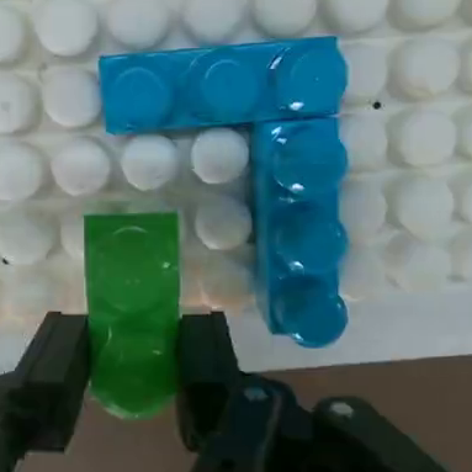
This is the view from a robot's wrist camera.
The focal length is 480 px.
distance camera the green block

Approx. 0.131 metres

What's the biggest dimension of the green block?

Approx. 0.056 metres

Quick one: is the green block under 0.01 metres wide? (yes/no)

No

